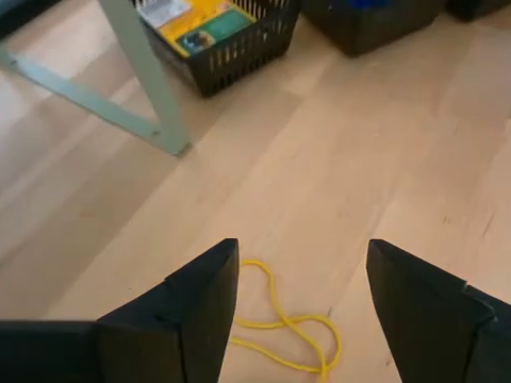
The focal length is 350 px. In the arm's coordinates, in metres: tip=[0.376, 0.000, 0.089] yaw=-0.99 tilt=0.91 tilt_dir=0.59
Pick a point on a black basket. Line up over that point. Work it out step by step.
Black basket: pixel (237, 54)
Spot straight below the gripper: (291, 321)
Gap right in the image ≈ -0.035 m
Gap up in the image ≈ 0.185 m
Image right, in the arm's axes = (cos(yaw), sin(yaw)) = (cos(-0.99), sin(-0.99)) = (0.549, -0.836)
Image up, in the arm's axes = (-sin(yaw), cos(yaw)) = (0.836, 0.549)
Move = gap right × image right + gap up × image up = -0.035 × (0.549, -0.836) + 0.185 × (0.836, 0.549) = (0.135, 0.131) m
Target = tip + move = (0.376, 0.000) + (0.135, 0.131) = (0.511, 0.131) m
Distance to move = √(0.135² + 0.131²) = 0.188 m
Lined up already (within 0.02 m)? 0.188 ≥ 0.02, so no
